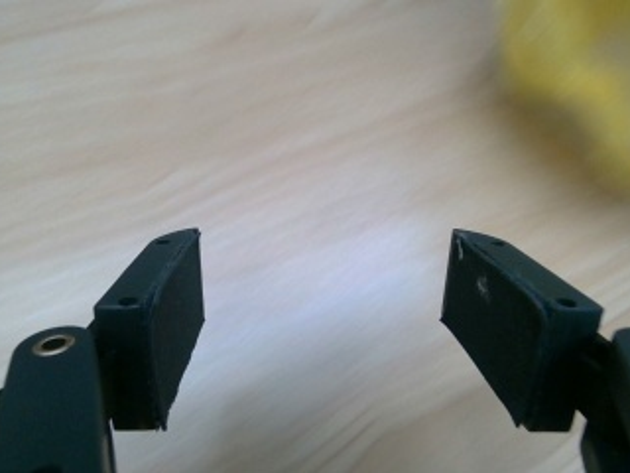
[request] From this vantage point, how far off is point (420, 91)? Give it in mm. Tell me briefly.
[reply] Depth: 211 millimeters.
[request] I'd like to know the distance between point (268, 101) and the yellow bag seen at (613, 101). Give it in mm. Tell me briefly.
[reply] Approximately 147 millimeters.
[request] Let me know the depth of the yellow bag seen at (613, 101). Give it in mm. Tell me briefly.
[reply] 188 millimeters, roughly.
